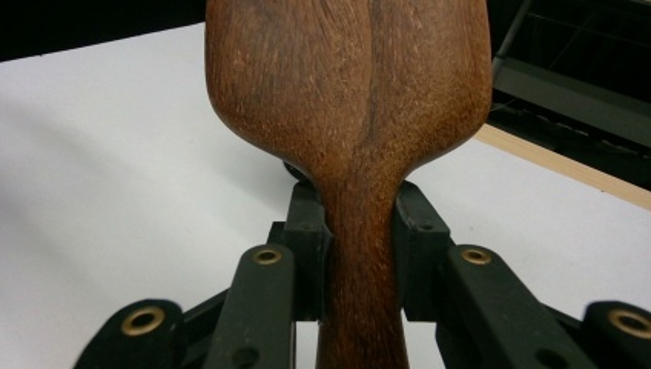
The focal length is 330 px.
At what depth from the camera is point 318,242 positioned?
0.073m

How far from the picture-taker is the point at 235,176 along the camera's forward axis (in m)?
0.291

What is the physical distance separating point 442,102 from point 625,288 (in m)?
0.284

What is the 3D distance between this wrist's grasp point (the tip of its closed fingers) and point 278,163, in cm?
20.8

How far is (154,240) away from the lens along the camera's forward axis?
0.232 metres

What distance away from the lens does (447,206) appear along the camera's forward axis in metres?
0.299

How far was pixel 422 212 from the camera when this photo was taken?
0.079m

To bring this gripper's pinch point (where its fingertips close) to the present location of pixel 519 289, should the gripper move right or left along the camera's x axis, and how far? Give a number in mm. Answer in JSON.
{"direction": "right", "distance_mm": 26}

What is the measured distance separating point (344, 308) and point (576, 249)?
11.47 inches

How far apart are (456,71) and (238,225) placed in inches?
8.00

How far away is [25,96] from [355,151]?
15.95 inches

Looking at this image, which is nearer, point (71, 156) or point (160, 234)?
point (160, 234)

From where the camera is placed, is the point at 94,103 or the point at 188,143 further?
the point at 94,103

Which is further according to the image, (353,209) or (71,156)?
(71,156)

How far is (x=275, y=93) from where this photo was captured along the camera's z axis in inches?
3.32

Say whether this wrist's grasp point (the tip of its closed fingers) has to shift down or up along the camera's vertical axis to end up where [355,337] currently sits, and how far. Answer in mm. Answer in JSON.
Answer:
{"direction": "down", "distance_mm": 29}

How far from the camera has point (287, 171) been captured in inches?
12.03

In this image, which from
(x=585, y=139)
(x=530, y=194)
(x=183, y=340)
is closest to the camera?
(x=183, y=340)

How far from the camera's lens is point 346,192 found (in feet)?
0.277

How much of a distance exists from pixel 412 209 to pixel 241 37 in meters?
0.060

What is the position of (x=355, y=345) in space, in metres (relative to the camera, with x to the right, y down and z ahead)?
(0.007, 0.037, 0.076)

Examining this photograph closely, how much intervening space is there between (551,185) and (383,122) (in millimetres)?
343

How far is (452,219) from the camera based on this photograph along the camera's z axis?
287mm

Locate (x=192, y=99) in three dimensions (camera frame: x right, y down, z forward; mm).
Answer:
(-148, -95, 374)

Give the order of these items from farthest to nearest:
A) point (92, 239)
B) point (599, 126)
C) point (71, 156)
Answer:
point (599, 126), point (71, 156), point (92, 239)

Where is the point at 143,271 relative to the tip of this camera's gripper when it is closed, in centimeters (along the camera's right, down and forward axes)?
(-12.5, 5.0, 10.1)

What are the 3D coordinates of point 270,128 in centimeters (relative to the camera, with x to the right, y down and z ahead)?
(-1.4, -1.4, 8.5)
